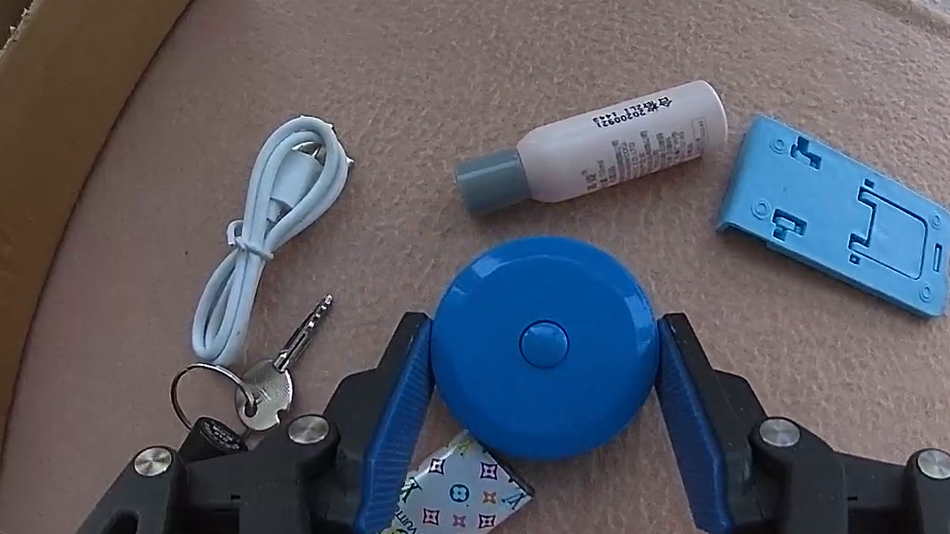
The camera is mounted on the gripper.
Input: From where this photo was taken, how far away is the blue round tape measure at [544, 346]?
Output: 107 mm
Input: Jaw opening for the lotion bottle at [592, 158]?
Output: 20 mm
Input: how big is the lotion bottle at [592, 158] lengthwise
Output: 71 mm
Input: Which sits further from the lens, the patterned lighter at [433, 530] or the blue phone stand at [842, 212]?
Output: The blue phone stand
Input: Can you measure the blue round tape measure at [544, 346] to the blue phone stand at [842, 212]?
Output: 92 mm
